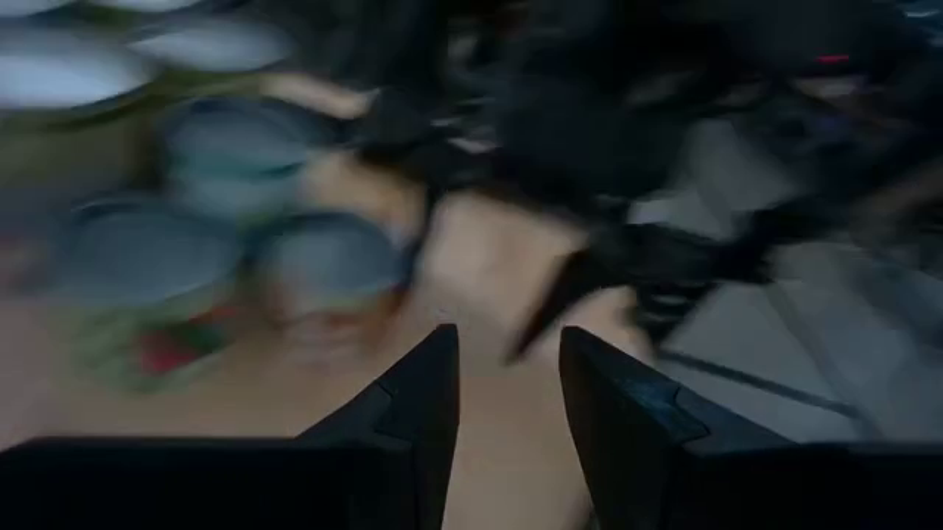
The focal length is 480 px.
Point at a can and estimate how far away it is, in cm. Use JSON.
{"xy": [149, 259], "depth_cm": 18.2}
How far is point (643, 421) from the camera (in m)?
0.067
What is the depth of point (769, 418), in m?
1.878
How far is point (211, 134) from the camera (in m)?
0.204
